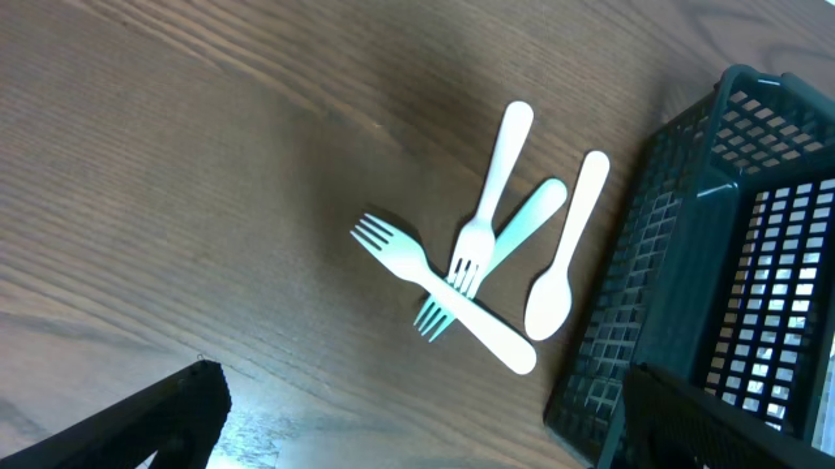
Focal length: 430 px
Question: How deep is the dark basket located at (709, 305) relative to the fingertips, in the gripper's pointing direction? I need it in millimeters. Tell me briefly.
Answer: The approach-axis offset between the TCP and the dark basket located at (709, 305) is 210 mm.

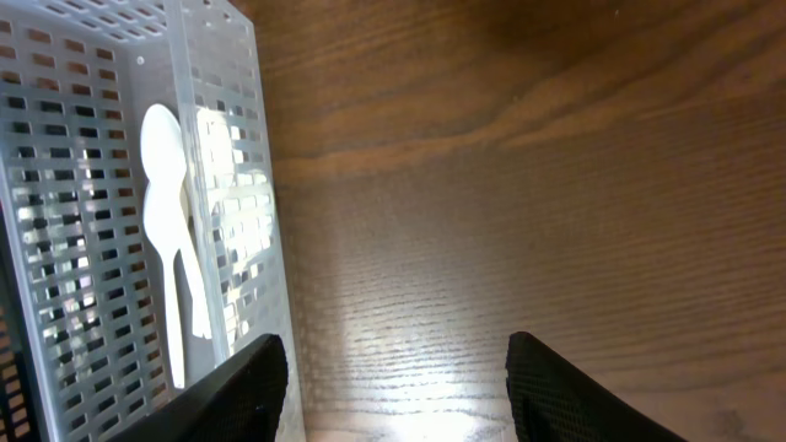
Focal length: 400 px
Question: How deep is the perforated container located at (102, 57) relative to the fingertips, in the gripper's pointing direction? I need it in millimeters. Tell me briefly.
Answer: The approach-axis offset between the TCP and the perforated container located at (102, 57) is 230 mm.

